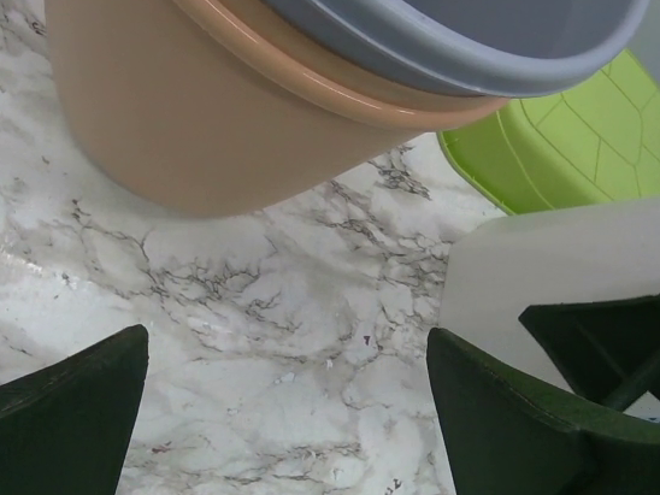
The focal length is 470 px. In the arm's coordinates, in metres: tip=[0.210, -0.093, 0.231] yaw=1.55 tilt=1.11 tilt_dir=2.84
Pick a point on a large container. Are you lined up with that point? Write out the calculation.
Large container: at (211, 107)
Where the gripper would land if lowered vertically: (147, 348)
Error right in the picture ~ -0.014 m (measured parallel to the ground, though from here the point appears right of the landing spot)
Error up in the picture ~ 0.096 m
Picture right, in the arm's axes = (cos(yaw), sin(yaw)) = (cos(1.55), sin(1.55)) = (0.021, 1.000)
Picture up, in the arm's axes = (-sin(yaw), cos(yaw)) = (-1.000, 0.021)
Move = error right * picture right + error up * picture up = -0.014 * (0.021, 1.000) + 0.096 * (-1.000, 0.021) = (-0.096, -0.012) m
Goal = tip + move = (0.210, -0.093) + (-0.096, -0.012) = (0.114, -0.105) m
Distance to move = sqrt((-0.096)**2 + (-0.012)**2) = 0.097 m
Lined up (within 0.02 m)? 0.097 >= 0.02, so no
